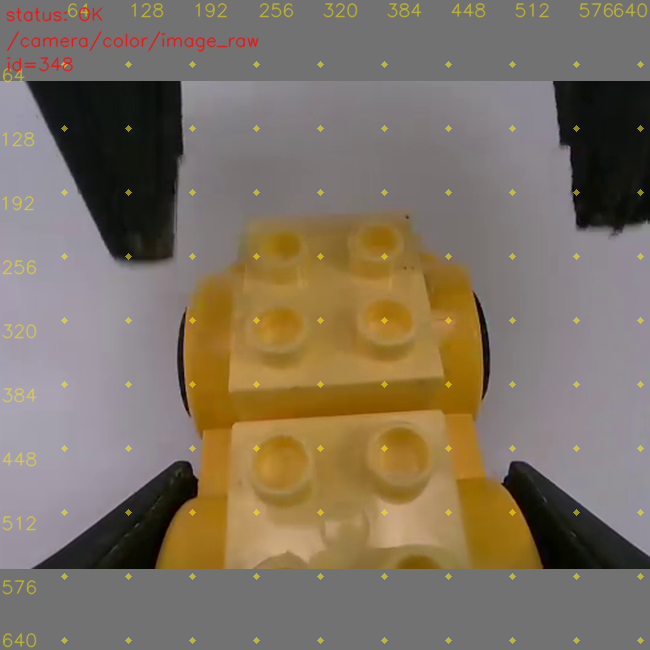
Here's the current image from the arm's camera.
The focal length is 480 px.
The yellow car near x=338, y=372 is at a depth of 3.0 inches.
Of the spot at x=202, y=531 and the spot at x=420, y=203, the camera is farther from the spot at x=420, y=203.
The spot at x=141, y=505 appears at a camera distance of 2.9 inches.
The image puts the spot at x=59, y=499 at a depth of 4.3 inches.
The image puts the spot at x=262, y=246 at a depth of 3.5 inches.
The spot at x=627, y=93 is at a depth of 2.3 inches.
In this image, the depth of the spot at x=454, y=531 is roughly 2.6 inches.
